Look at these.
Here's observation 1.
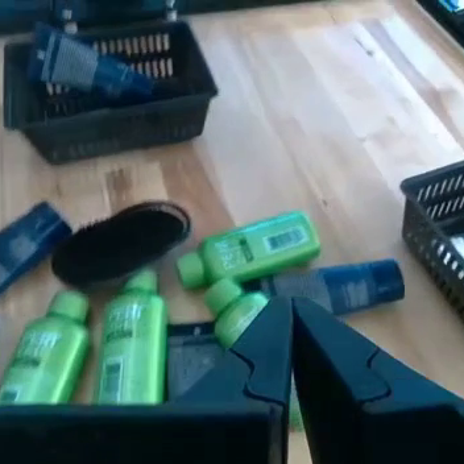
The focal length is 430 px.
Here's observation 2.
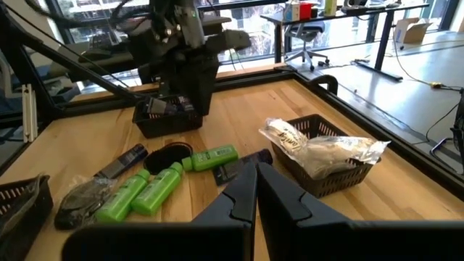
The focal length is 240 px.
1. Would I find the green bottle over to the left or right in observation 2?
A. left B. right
A. left
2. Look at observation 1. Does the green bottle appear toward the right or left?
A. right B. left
B. left
